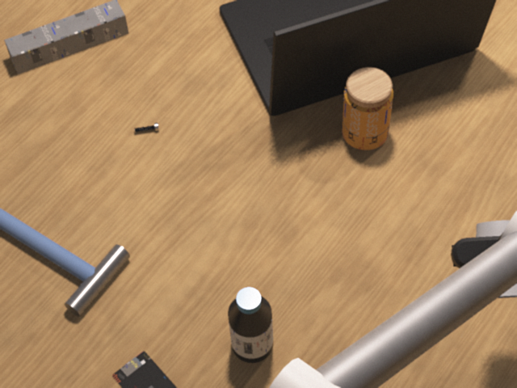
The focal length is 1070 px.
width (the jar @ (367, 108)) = 0.07 metres.
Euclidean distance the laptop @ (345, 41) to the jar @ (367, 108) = 0.10 metres.
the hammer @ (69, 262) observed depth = 1.48 metres.
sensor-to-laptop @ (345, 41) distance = 1.51 metres.
